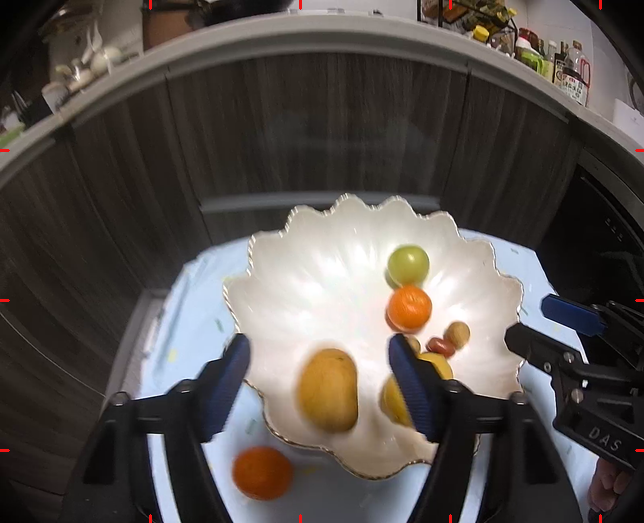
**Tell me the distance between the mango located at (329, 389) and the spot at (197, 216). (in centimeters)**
55.5

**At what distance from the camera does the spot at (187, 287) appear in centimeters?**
27.7

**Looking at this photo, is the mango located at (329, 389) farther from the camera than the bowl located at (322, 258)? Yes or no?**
No

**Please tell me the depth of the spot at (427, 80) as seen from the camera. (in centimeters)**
32.3

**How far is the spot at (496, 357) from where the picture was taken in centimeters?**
18.3

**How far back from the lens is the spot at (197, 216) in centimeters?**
55.9

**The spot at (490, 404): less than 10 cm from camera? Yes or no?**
Yes

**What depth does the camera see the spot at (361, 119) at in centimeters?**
39.9

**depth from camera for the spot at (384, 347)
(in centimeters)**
22.9

